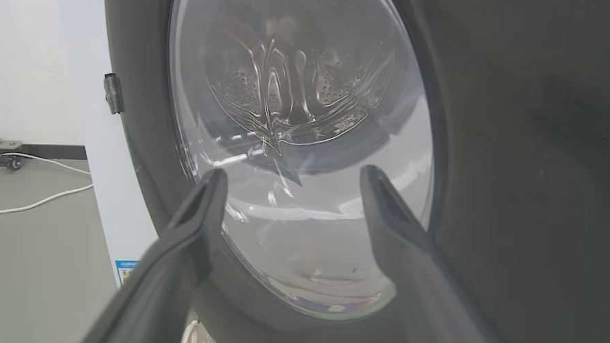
Question: distance from camera to the surface at [5, 18]?
Answer: 83.3 cm

Question: From this vantage point, how far off is the surface at [77, 12]?
Answer: 36.3 cm

Question: Which object, the surface at [23, 64] or the surface at [36, 320], has more distance to the camera?
Answer: the surface at [23, 64]

Question: Find which of the surface at [69, 285] and the surface at [37, 178] lies farther from the camera.
Answer: the surface at [37, 178]

Question: Could you estimate how far the surface at [77, 31] is from the camera?
Answer: 37.4 cm

Question: Tell me the distance between the surface at [36, 320] and the surface at [77, 12].
Answer: 57.2 cm

